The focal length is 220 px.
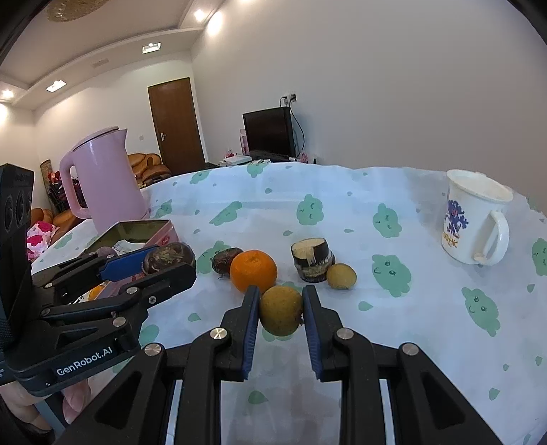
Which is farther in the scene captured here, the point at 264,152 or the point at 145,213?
the point at 264,152

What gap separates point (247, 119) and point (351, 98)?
123.6cm

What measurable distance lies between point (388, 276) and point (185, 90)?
4726 mm

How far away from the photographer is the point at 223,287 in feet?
0.751

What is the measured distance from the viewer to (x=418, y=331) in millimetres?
139

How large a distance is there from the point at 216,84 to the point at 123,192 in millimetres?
3181

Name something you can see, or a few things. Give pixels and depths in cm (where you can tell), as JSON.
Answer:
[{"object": "pink kettle", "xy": [105, 178], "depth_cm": 33.6}, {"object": "yellow-brown longan", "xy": [280, 310], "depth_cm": 10.3}, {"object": "white printed mug", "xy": [471, 217]}, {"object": "TV", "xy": [269, 134], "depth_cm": 192.1}]

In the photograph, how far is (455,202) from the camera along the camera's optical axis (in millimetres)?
187

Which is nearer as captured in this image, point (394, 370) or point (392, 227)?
point (394, 370)

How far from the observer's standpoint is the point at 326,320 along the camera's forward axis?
0.279 feet

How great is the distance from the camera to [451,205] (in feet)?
0.641

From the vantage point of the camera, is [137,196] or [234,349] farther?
[137,196]

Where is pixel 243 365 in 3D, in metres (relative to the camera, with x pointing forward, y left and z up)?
(0.064, 0.011, -0.049)

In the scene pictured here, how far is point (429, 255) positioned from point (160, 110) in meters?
4.621

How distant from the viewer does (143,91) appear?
123.43 inches

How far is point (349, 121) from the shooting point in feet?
4.276

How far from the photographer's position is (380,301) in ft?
0.584

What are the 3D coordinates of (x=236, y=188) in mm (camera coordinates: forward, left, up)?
(412, 70, 65)
